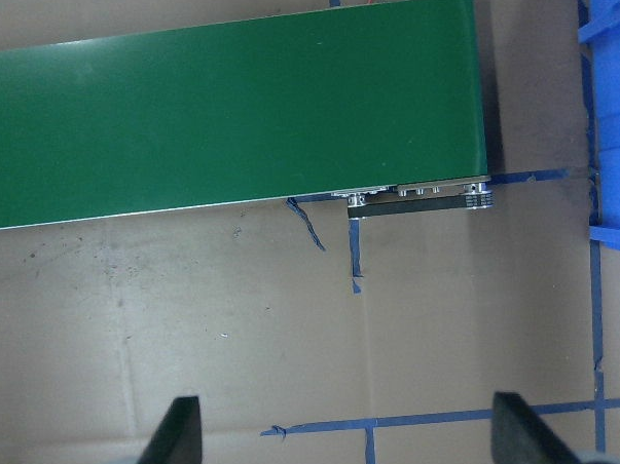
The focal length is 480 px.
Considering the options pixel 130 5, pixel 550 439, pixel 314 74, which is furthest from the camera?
pixel 130 5

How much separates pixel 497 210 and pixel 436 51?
0.172 m

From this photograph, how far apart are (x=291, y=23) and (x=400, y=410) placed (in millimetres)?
387

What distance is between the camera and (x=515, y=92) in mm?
467

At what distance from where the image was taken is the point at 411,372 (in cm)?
49.1

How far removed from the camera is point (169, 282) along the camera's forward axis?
0.488 metres

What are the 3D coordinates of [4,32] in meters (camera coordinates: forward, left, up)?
(0.471, 0.303, 0.199)

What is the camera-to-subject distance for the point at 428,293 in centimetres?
48.4

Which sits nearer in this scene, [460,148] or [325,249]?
[460,148]

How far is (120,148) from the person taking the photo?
1.337ft

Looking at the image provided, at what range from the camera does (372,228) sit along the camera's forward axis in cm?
48.0

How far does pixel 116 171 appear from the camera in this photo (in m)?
0.409

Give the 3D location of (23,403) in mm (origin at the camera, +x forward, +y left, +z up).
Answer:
(501, 303, -182)

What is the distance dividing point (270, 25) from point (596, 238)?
0.363 meters

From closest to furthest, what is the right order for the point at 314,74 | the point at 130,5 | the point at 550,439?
the point at 550,439
the point at 314,74
the point at 130,5

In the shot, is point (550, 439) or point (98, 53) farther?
point (98, 53)

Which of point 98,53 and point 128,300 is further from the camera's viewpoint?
point 128,300

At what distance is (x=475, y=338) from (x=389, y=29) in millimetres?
308

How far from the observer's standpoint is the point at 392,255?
0.482 meters

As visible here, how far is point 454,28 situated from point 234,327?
0.345 metres

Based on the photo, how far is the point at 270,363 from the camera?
493 millimetres

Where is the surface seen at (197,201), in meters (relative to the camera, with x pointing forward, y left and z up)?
(0.409, 0.096, 0.026)

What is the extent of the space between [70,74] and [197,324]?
10.27 inches
